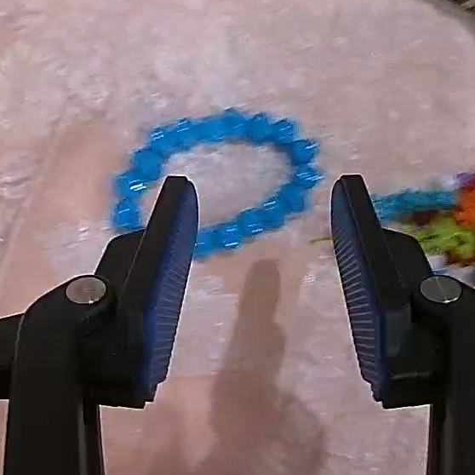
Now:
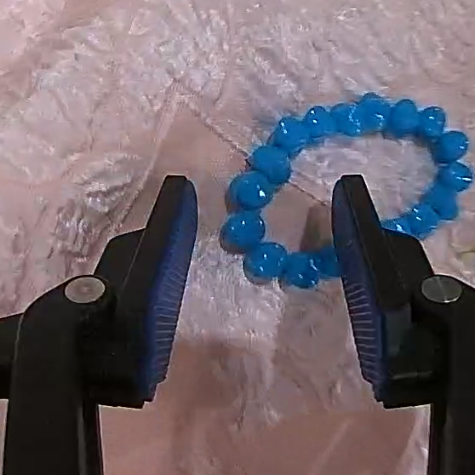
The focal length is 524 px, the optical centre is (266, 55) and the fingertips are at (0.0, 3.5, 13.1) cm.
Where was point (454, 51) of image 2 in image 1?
[310, 71]
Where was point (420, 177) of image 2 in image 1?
[277, 177]
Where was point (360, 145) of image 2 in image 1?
[224, 151]
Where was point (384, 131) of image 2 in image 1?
[244, 139]
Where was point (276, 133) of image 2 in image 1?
[152, 140]
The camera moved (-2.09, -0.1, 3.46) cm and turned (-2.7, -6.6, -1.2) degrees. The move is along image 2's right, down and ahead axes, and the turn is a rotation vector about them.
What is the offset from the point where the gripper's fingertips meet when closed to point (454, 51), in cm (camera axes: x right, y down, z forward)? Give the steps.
Same point in image 1: (310, 71)
Lens distortion: too large to triangulate
Depth by eye ≈ 15.9 cm
Right of the camera ≈ 6.0 cm
Down from the camera ≈ -0.1 cm
Offset = (right, down, depth) - fingertips = (6.0, -0.1, 15.9) - (0.0, 3.5, 13.1) = (6.0, -3.6, 2.8) cm
Between the fingers? no
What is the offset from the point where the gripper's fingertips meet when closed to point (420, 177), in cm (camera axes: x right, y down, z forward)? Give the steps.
Same point in image 1: (277, 177)
Lens distortion: too large to triangulate
Depth by eye ≈ 14.0 cm
Right of the camera ≈ 4.4 cm
Down from the camera ≈ 3.4 cm
Offset = (right, down, depth) - fingertips = (4.4, 3.4, 14.0) - (0.0, 3.5, 13.1) = (4.4, -0.1, 0.9) cm
Between the fingers? maybe
